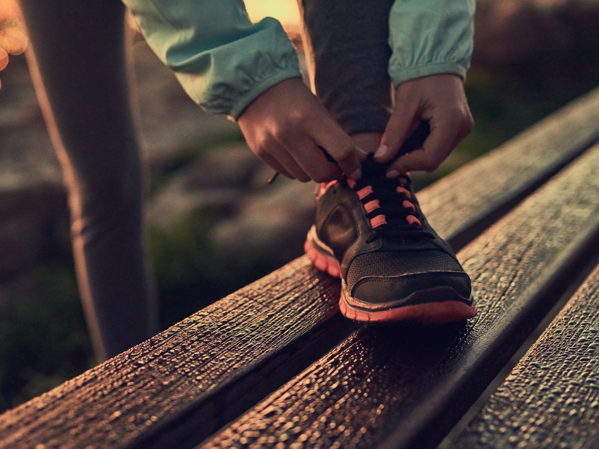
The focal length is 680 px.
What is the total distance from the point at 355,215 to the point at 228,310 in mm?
226

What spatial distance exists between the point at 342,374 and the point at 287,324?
15 centimetres

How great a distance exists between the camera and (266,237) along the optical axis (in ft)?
7.94

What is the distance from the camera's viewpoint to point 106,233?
1.34 meters

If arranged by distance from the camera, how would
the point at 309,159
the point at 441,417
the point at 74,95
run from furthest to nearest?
1. the point at 74,95
2. the point at 309,159
3. the point at 441,417

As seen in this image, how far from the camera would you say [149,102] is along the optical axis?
4.29 meters

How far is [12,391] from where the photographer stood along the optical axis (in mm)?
2024

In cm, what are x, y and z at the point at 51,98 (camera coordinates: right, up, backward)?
(-47, 24, -125)

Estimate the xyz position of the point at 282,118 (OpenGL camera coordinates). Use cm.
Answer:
(-2, 14, -87)

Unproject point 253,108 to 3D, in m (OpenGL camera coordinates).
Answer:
(-0.06, 0.15, -0.89)

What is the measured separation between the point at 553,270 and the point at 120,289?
80 centimetres

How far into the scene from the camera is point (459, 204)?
4.62ft

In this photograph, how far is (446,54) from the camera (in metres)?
0.98

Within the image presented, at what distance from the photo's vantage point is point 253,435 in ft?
2.10

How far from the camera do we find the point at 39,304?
7.54ft

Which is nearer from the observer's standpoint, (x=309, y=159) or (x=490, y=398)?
(x=490, y=398)

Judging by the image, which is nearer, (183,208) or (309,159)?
(309,159)

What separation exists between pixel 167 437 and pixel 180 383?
8 cm

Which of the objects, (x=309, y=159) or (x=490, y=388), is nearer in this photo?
(x=309, y=159)

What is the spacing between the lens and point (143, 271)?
1393 millimetres

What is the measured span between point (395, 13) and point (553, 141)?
1.11 metres

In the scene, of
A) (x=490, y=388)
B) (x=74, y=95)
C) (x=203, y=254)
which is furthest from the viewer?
(x=203, y=254)

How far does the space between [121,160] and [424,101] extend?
0.64 m
